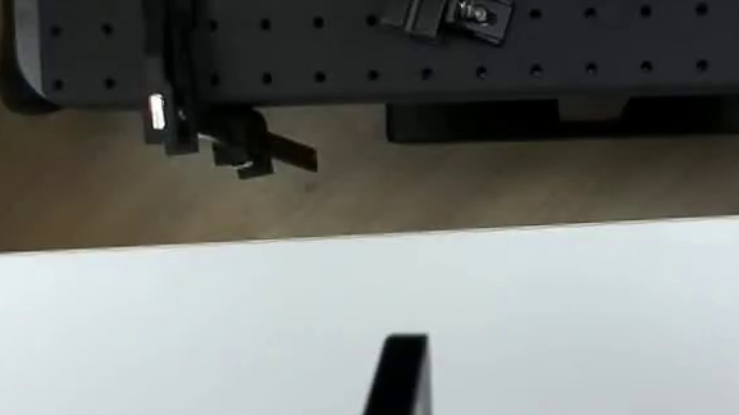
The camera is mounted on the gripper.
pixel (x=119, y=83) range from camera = 74.3 cm
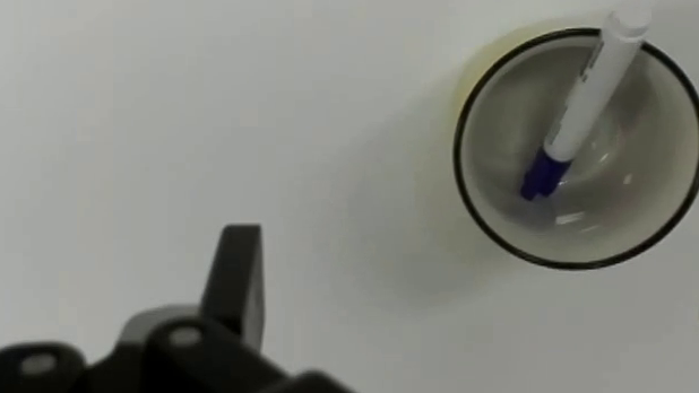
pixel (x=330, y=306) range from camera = 43.9 cm
